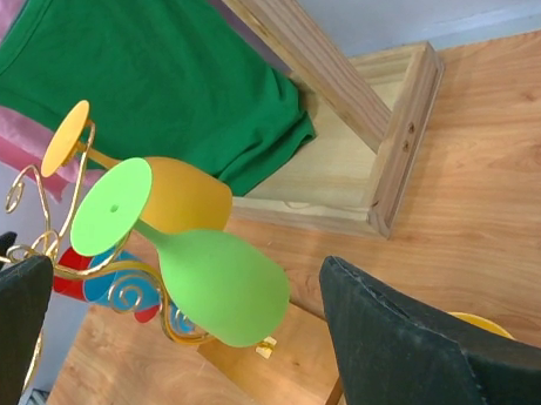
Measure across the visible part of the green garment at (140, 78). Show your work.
Actual size: about 41.3 cm
Edges: (26, 3), (277, 168)
Apparent size = sqrt((277 - 26)^2 + (168 - 3)^2) = 300 px
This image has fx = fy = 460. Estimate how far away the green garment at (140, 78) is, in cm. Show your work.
Depth = focal length * actual size / apparent size = 460 * 41.3 / 300 = 63.3 cm
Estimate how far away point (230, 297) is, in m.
0.341
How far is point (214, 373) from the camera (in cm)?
61.9
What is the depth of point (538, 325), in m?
0.382
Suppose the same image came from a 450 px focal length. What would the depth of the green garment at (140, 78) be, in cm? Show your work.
Depth = focal length * actual size / apparent size = 450 * 41.3 / 300 = 62.0 cm
